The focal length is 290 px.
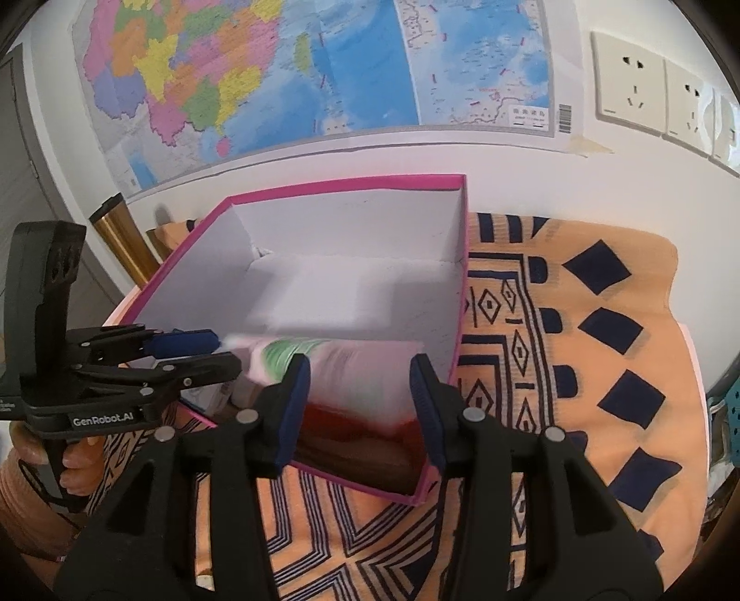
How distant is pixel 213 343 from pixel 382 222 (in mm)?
197

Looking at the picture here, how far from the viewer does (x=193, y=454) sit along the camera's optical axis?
6.1cm

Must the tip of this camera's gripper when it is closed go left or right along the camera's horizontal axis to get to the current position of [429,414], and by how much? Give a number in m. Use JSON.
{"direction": "right", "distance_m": 0.021}

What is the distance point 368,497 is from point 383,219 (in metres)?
0.251

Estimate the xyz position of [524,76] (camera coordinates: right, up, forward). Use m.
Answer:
(0.142, 0.182, 0.160)

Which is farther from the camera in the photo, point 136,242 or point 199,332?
point 136,242

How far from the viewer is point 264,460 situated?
6.4cm

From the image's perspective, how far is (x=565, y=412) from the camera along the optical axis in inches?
6.37

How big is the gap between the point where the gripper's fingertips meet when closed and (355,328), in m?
0.140

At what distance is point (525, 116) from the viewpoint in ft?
0.612

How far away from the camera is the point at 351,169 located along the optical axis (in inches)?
11.83

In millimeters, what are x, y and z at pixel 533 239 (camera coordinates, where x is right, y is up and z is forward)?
(171, 50, 239)

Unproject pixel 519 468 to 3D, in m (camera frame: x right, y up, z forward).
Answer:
(0.046, -0.051, 0.060)

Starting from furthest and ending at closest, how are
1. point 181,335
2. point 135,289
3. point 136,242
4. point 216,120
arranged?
point 135,289
point 136,242
point 216,120
point 181,335

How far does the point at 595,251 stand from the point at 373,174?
253 millimetres

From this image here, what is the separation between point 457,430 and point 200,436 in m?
0.076

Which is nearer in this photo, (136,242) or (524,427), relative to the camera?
(524,427)

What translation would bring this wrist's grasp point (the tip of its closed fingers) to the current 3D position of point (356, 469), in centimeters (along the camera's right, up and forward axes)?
(-0.3, -8.8, 4.0)

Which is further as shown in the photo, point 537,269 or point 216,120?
point 216,120

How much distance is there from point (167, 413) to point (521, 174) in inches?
17.60

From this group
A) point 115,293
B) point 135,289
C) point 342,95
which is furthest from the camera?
point 115,293

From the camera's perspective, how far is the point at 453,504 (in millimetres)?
143

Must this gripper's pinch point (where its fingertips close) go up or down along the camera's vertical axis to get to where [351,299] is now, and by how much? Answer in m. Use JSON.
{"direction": "up", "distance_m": 0.026}

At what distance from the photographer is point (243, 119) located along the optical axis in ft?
0.961

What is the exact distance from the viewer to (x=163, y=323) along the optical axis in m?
0.256

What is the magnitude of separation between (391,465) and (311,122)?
1.085ft

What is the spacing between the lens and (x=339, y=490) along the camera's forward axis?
170mm
